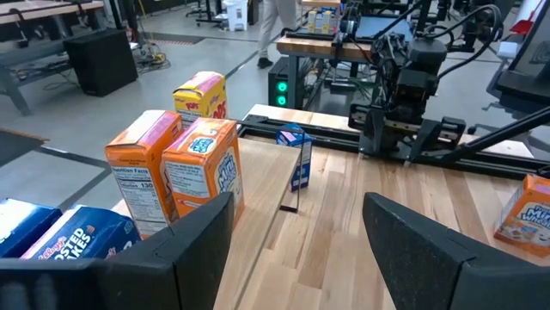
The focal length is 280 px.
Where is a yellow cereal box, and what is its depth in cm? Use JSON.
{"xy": [199, 96], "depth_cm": 33.4}
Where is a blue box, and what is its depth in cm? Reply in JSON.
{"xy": [289, 139], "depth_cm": 53.1}
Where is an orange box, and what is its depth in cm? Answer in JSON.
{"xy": [134, 150], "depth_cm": 23.9}
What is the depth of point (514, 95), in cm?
180.8
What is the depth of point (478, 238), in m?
0.491
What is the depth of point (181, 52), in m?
4.226
